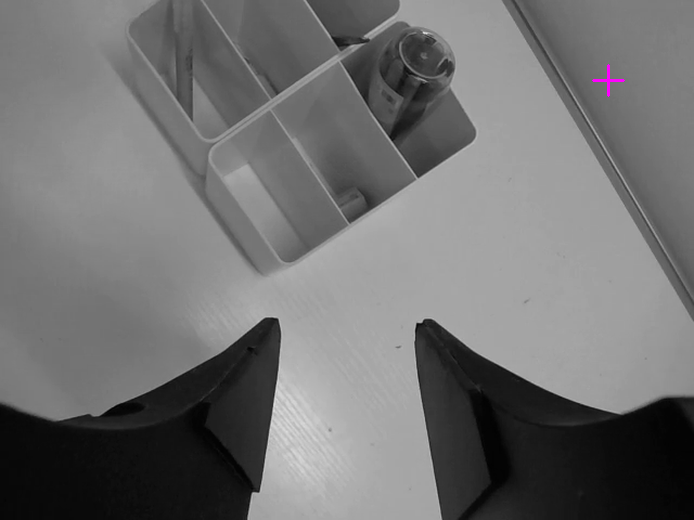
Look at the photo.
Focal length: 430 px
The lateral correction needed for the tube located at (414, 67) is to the right.
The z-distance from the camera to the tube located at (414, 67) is 10 inches.
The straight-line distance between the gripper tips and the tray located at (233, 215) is 7 inches.
